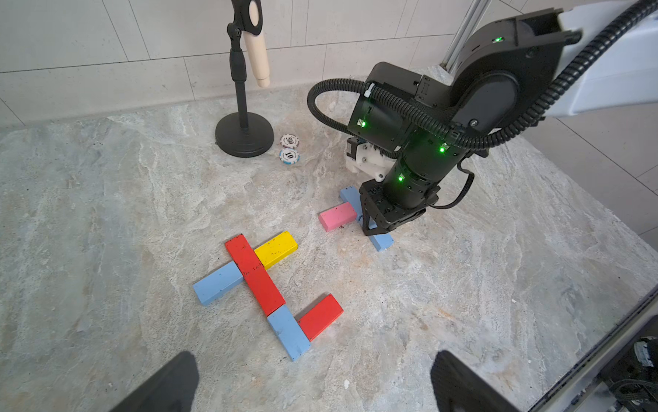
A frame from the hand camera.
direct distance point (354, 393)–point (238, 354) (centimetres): 15.0
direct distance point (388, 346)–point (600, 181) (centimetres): 71.1
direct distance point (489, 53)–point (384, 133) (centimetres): 10.8
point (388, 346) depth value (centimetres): 33.3
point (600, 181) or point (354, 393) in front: point (354, 393)
